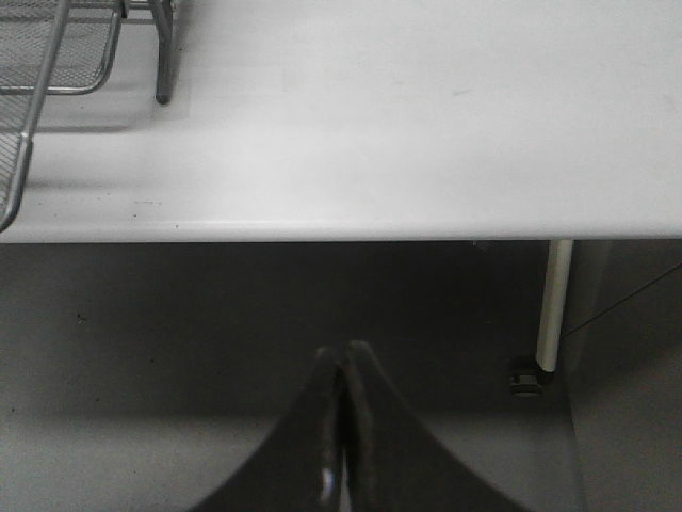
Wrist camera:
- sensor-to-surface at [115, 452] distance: 1.018 meters
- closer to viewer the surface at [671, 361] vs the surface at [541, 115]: the surface at [541, 115]
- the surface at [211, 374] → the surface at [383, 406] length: 1.057 meters
